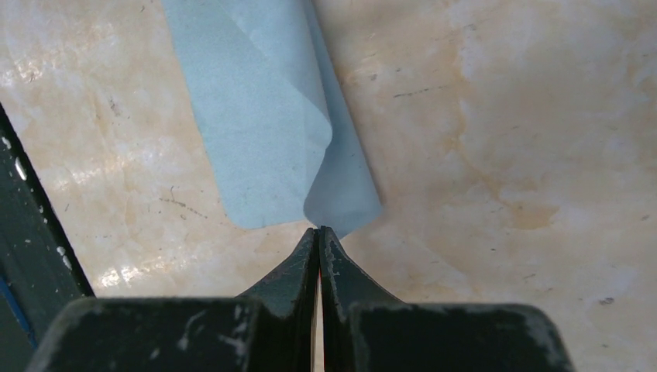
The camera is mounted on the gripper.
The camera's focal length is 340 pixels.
the surface at <640, 305> z distance from camera ... 16.0 cm
the surface at <452, 184> depth value ... 16.4 cm
camera range gap the surface at <215, 291> over the surface at <327, 31> ... 5.0 cm
the surface at <395, 294> depth ... 18.4 cm
the surface at <107, 101> depth estimate ... 19.1 cm
